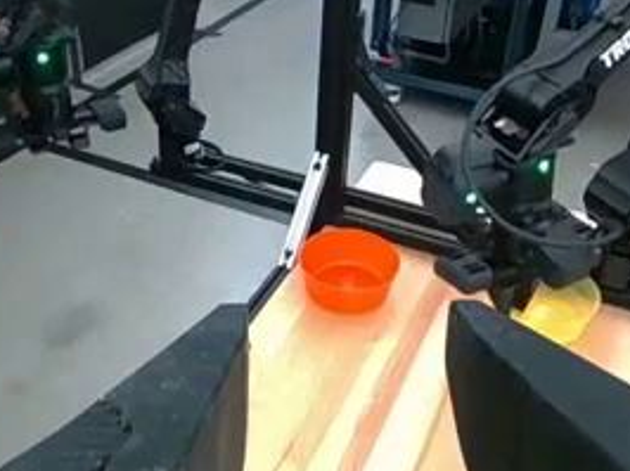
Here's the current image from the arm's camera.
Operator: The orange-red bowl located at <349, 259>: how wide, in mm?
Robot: 108 mm.
